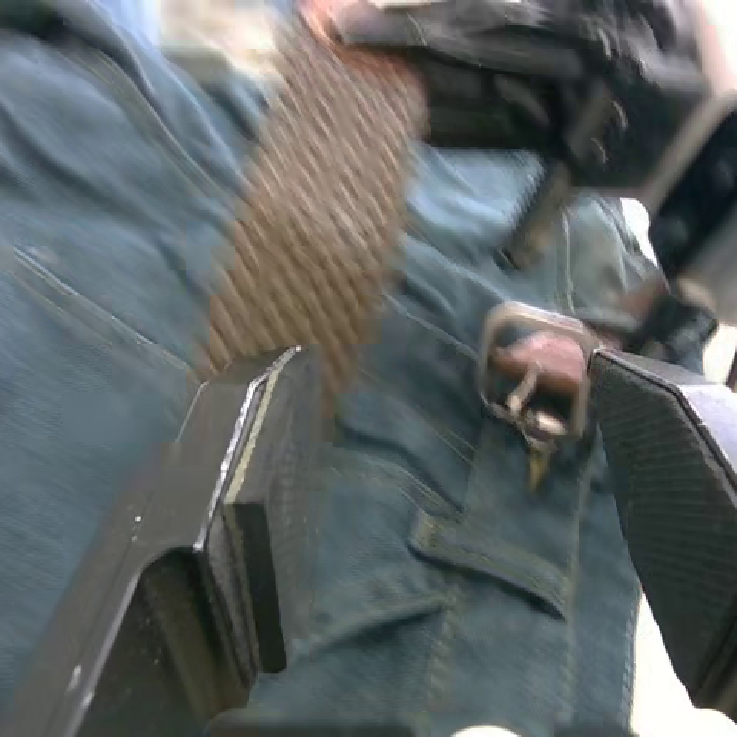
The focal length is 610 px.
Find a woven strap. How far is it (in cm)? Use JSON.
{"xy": [320, 223], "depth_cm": 10.6}
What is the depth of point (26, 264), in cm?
20.6
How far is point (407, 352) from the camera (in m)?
0.25
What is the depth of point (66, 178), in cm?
23.1
